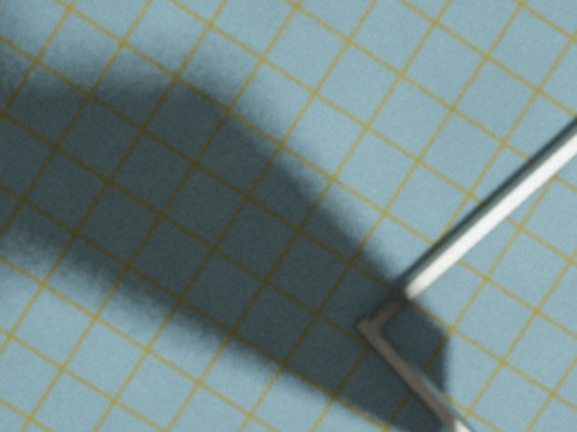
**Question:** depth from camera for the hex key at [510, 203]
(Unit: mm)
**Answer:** 127 mm or so.

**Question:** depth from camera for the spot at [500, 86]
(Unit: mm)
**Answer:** 127 mm or so.

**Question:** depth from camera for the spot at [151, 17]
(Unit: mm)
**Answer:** 126 mm or so.

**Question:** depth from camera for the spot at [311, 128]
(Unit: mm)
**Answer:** 128 mm or so.

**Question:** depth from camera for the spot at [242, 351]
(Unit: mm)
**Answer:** 132 mm or so.

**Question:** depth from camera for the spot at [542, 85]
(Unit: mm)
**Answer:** 127 mm or so.

